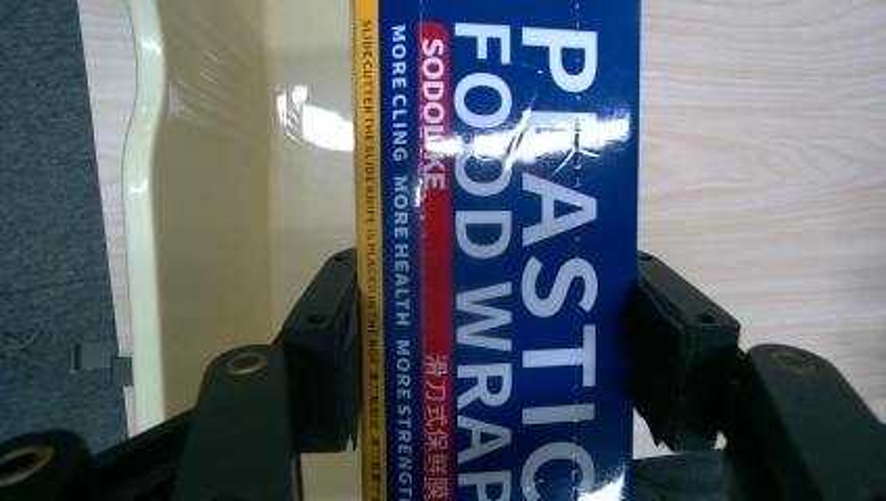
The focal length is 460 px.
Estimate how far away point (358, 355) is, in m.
0.083
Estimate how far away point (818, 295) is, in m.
0.397
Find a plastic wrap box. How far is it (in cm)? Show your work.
Position in the image: (513, 209)
Opposite edges: (383, 250), (636, 250)
Size in pixels = 636 - 383 = 253 px
Physical size ~ 4.8 cm
Depth = focal length * physical size / size in pixels = 460 * 4.8 / 253 = 8.7 cm
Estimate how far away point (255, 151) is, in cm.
28.4
